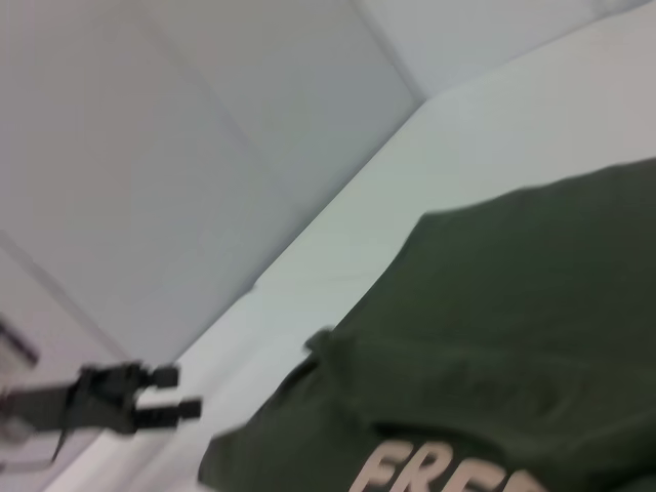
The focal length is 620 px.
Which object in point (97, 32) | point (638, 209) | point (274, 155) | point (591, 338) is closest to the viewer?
point (591, 338)

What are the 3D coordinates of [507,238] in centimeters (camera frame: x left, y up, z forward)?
(-16.3, 0.9, 58.3)

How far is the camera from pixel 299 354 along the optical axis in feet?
2.177

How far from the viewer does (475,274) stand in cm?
56.6

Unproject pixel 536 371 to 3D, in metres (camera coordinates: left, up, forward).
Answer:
(-0.131, -0.080, 0.403)

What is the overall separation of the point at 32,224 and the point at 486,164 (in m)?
0.594

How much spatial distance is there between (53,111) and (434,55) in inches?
26.88

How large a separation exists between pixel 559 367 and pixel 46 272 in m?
0.679

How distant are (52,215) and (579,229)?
66.5cm

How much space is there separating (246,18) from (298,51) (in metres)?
0.109

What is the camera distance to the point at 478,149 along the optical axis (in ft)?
2.779

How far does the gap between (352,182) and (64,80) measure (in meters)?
0.495

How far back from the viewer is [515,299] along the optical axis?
492 mm

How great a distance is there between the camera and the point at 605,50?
33.14 inches

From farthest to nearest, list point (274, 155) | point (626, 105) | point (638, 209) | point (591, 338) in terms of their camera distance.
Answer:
point (274, 155) → point (626, 105) → point (638, 209) → point (591, 338)

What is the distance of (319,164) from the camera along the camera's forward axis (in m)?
1.115

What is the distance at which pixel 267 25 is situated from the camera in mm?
1080

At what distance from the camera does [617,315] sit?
0.404m

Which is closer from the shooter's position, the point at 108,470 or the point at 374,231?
the point at 108,470

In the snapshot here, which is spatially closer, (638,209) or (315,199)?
(638,209)

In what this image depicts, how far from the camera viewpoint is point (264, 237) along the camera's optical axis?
3.383 ft

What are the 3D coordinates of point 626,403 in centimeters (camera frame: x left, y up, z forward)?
(-15.9, -8.4, 34.0)

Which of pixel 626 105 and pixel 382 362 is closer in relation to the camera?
pixel 382 362
